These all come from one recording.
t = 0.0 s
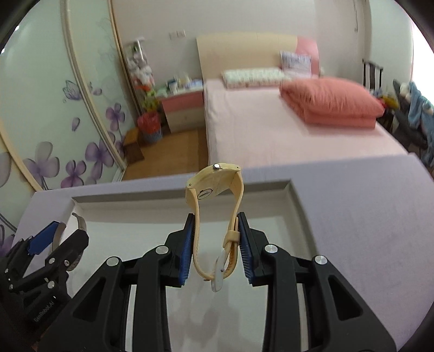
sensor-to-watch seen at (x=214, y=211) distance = 0.192 meters
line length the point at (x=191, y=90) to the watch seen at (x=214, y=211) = 1.657 meters
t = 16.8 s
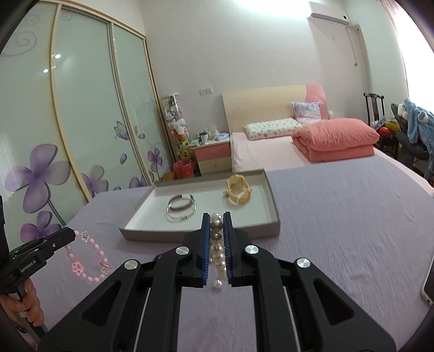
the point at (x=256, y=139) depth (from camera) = 1.803 meters
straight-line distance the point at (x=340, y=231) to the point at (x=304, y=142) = 1.236 meters
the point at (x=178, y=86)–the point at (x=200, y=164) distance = 1.144 meters
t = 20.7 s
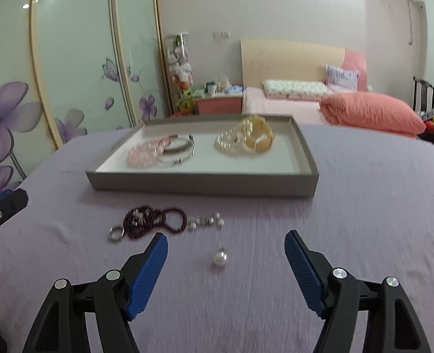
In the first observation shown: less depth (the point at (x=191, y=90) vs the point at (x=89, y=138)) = The point at (x=89, y=138)
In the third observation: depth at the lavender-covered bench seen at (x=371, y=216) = 0.179 meters
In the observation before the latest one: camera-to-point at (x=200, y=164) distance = 2.164 meters
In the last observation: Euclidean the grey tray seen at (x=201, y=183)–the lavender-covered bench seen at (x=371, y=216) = 0.210 meters
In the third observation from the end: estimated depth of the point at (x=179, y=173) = 1.369 meters
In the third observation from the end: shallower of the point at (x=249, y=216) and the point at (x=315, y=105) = The point at (x=249, y=216)
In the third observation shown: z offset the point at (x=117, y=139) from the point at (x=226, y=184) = 0.229 meters
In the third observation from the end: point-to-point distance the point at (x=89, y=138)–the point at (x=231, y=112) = 1.123 meters
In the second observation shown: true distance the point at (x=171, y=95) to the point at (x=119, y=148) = 1.052 meters
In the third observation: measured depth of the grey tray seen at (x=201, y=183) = 0.227 meters
